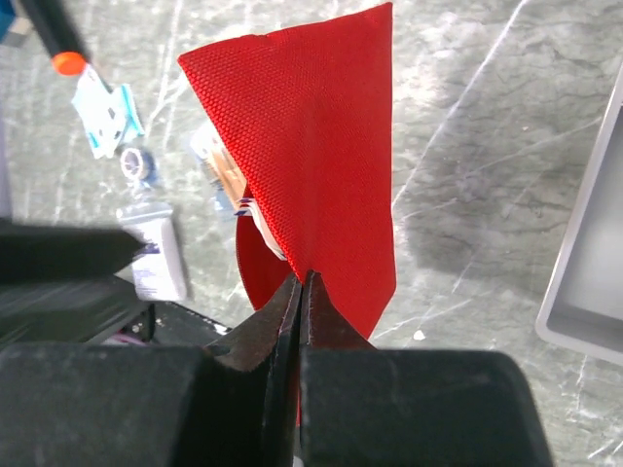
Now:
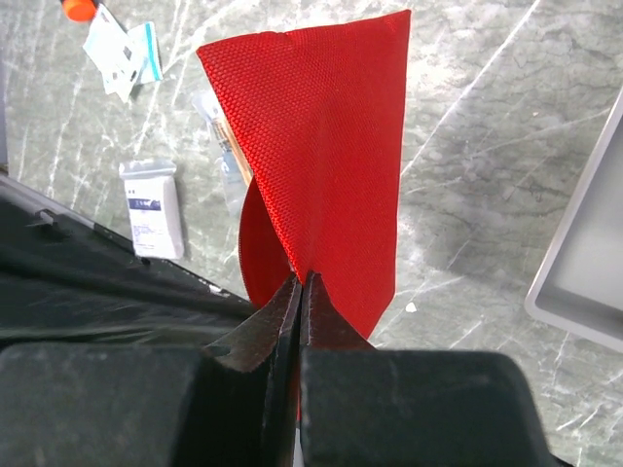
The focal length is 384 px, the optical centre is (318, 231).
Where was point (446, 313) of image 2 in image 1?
[456, 339]
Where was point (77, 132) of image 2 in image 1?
[76, 181]
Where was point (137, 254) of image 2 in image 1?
[140, 298]
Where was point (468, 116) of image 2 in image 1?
[457, 135]
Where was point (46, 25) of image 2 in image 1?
[40, 82]
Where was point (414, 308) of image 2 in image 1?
[422, 336]
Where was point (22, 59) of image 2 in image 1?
[21, 116]
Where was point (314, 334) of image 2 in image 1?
on the gripper
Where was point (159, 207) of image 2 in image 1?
[158, 250]
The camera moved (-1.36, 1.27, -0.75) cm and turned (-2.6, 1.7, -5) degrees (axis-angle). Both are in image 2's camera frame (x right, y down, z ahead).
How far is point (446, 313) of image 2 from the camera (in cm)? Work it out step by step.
In image 1: (456, 339)
Lens distortion: small
Without the rotation = (456, 339) rotated by (2.6, -1.7, 5) degrees = (433, 330)
Parallax in y = 330 − 313 = 17 px
Pixels from centre = 330 − 231 = 99 px
Depth = (focal length × move down − pixels from centre × move ahead) ÷ parallax = (384 × 1.27 − 99 × (-0.75)) ÷ 17 = (487.68 − (-74.25)) ÷ 17 = 561.93 ÷ 17 = 33.1 cm
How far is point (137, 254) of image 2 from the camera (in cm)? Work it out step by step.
In image 1: (140, 298)
Lens distortion: small
Without the rotation = (140, 298) rotated by (2.6, -1.7, 5) degrees = (123, 265)
Parallax in x = 123 − 137 = -14 px
Pixels from centre = 123 − 318 = -195 px
Depth = (focal length × move right − pixels from centre × move ahead) ÷ parallax = (384 × (-1.36) − (-195) × (-0.75)) ÷ (-14) = (-522.24 − 146.25) ÷ (-14) = -668.49 ÷ (-14) = 47.7 cm
